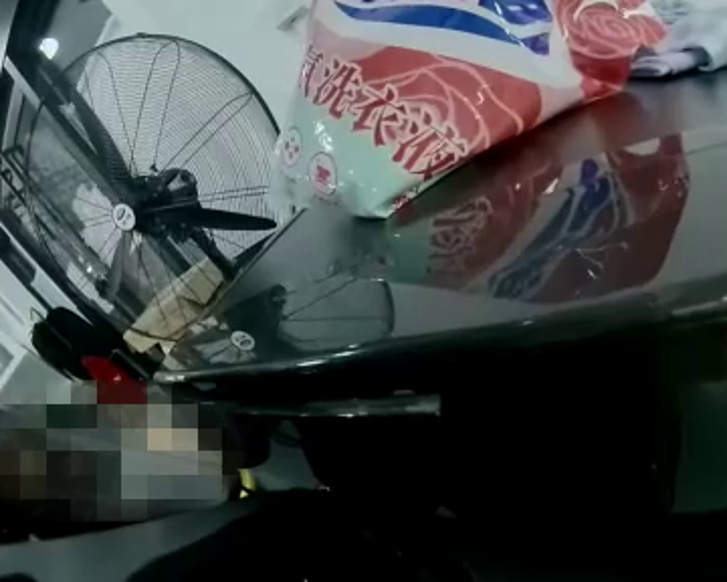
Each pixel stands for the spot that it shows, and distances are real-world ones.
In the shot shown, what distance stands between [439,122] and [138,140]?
781 millimetres

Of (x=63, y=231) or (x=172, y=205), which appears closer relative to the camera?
(x=172, y=205)

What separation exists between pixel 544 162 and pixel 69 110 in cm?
92.7

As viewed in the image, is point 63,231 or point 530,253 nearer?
point 530,253

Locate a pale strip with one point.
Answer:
(354,409)

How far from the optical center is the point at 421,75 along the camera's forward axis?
126 millimetres

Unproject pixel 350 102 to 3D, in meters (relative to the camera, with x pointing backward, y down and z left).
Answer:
(-0.142, -0.093, 0.004)

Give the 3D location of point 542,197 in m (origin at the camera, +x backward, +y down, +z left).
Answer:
(-0.107, -0.035, -0.065)

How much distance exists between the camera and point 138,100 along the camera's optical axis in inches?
21.35

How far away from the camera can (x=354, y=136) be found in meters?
0.144

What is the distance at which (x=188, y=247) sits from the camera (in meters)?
0.742

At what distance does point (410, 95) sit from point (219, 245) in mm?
754

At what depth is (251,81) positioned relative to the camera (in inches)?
21.07

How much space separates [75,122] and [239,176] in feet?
1.470

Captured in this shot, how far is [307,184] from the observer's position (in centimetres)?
17.5

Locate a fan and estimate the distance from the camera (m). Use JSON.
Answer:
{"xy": [160, 172], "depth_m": 0.632}

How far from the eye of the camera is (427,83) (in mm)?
126

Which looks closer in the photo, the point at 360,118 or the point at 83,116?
the point at 360,118

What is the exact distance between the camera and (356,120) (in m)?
0.142
